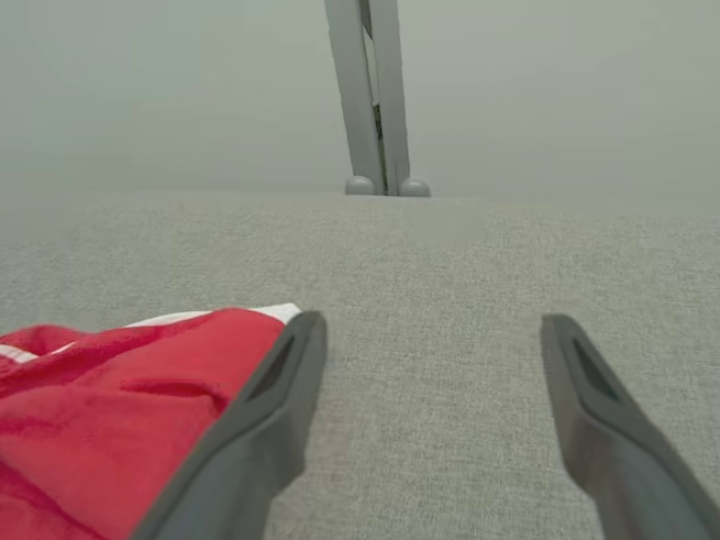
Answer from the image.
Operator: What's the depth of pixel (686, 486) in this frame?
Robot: 6.5cm.
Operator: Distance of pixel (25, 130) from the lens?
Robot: 80.5cm.
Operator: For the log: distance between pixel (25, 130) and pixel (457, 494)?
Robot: 83.8cm.
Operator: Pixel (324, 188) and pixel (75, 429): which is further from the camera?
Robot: Pixel (324, 188).
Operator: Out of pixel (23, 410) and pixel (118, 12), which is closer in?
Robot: Pixel (23, 410).
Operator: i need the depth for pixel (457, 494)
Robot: 19.7cm.
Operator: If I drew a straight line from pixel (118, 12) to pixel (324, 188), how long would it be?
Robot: 31.7cm.
